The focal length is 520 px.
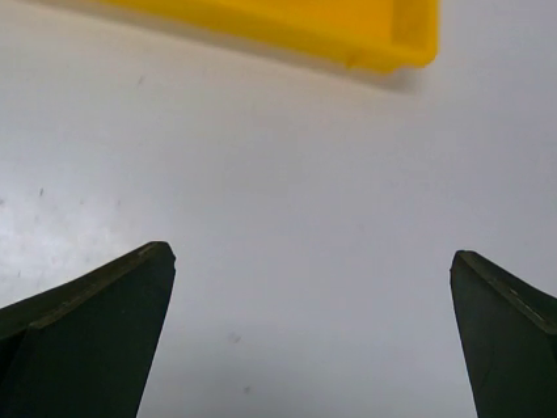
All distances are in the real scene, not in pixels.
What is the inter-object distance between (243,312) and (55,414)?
0.32 meters

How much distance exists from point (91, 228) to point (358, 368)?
0.24 meters

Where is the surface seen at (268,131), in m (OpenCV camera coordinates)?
(-0.008, -0.066, 0.439)

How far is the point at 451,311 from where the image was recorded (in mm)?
465

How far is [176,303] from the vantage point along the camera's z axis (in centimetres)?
39.4

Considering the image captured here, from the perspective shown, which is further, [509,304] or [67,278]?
[67,278]

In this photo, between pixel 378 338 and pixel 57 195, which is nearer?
pixel 57 195

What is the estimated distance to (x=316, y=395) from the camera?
414 millimetres

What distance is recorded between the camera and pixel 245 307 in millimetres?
409

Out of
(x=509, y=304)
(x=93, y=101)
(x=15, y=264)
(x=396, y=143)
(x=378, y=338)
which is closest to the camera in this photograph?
(x=509, y=304)

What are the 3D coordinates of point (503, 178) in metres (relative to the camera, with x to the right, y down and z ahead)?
(0.233, -0.031, 0.511)

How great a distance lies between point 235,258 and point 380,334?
0.468ft

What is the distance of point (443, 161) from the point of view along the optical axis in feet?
1.61

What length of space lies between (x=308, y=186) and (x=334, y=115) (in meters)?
0.07

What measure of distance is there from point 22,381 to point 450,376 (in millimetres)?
436

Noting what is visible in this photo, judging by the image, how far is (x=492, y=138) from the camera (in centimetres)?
51.6

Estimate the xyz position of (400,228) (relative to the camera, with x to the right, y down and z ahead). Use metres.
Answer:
(0.112, 0.018, 0.464)

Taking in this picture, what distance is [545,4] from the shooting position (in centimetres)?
57.6

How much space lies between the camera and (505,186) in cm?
50.9

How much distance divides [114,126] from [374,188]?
0.22 metres

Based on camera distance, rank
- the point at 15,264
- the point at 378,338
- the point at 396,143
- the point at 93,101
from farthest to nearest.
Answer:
1. the point at 396,143
2. the point at 378,338
3. the point at 93,101
4. the point at 15,264

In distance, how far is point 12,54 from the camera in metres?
0.39

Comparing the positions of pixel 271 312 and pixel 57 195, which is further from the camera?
pixel 271 312
